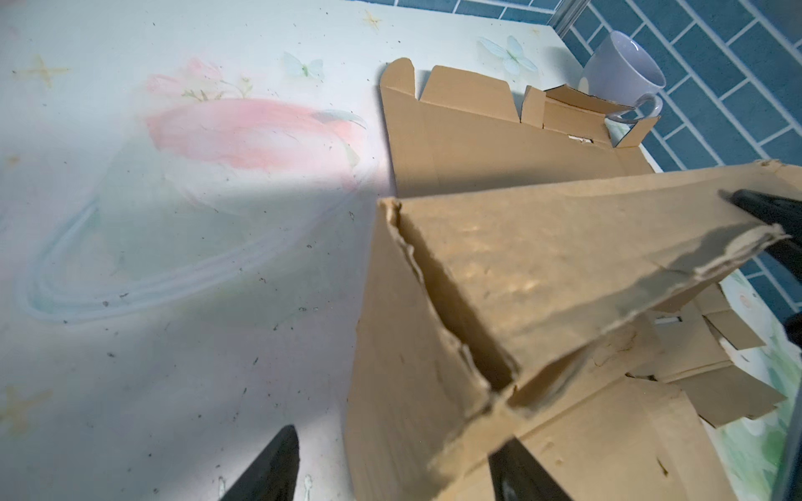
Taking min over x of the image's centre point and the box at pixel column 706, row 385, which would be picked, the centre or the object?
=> The centre
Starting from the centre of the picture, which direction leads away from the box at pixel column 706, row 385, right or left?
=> Left
